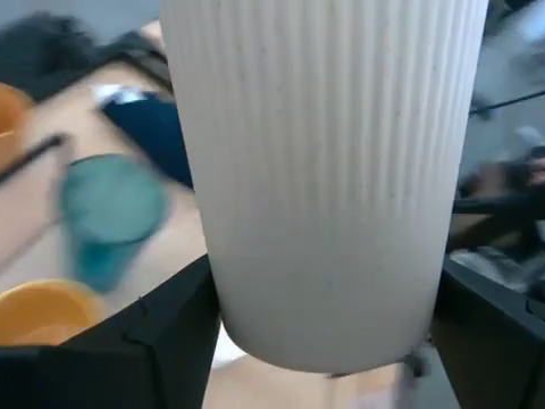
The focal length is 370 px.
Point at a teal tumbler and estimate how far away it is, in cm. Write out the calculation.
Location: (112, 200)
Opposite edges: (70, 264), (135, 163)
Apparent size = √((135 - 70)² + (264 - 163)²) = 120 px
True size ≈ 10.8 cm
Depth = focal length · true size / apparent size = 370 · 10.8 / 120 = 33.3 cm
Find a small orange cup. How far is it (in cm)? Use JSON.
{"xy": [40, 312], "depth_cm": 32.4}
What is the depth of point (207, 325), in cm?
8.6
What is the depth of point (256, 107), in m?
0.06
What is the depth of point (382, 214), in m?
0.07
